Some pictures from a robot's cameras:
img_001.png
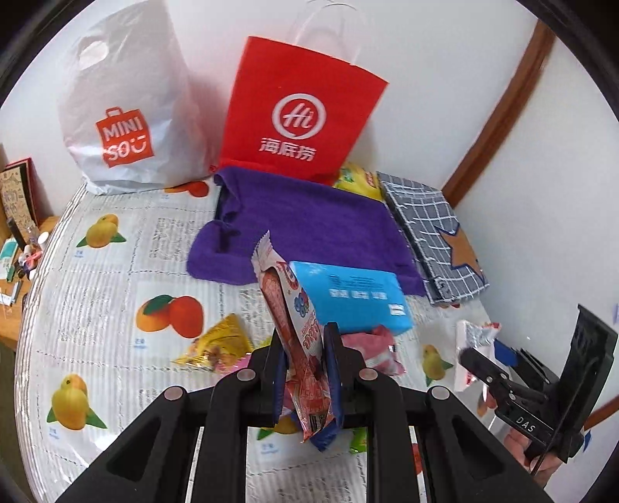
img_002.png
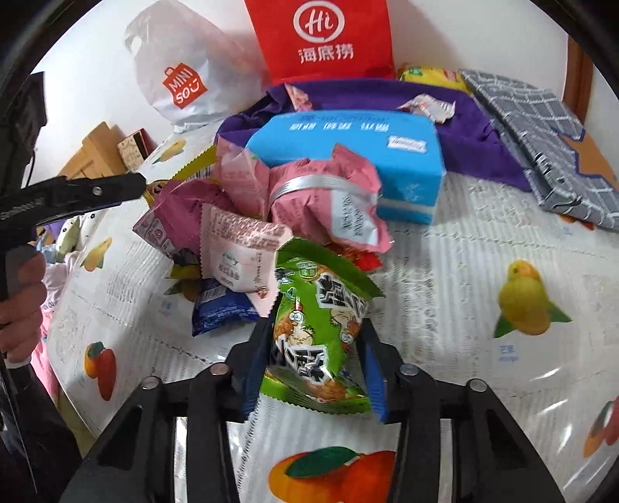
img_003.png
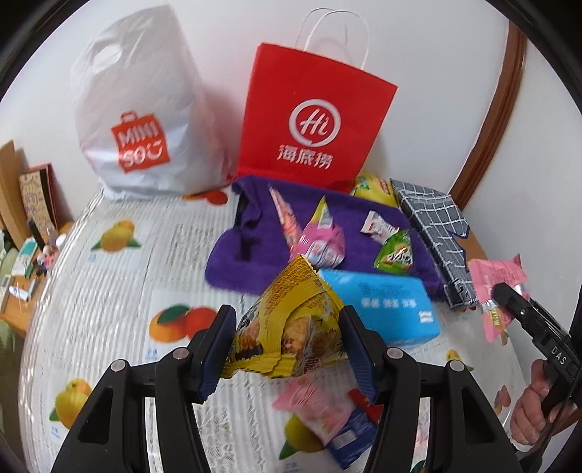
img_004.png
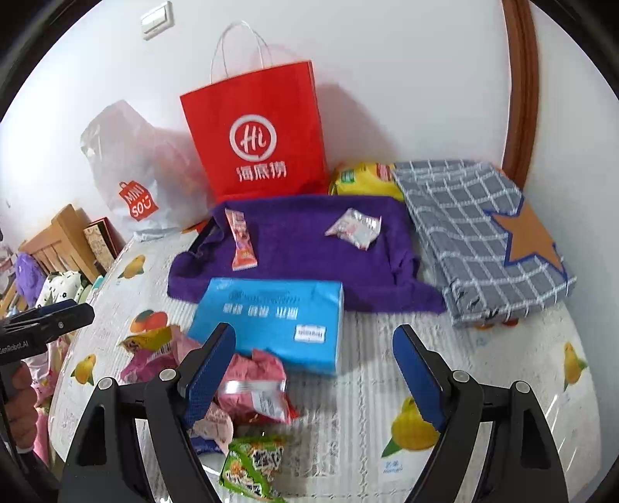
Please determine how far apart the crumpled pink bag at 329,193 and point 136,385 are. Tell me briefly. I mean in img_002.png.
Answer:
~20.4 centimeters
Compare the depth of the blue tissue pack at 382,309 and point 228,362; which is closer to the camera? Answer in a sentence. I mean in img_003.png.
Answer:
Point 228,362 is in front.
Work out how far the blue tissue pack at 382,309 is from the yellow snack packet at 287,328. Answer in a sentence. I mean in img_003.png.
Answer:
The distance is about 16.5 centimeters.
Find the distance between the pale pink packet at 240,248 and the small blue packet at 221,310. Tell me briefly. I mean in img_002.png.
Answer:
Close to 4.2 centimeters.
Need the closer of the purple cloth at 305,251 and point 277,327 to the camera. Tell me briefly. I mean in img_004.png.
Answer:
Going with point 277,327.
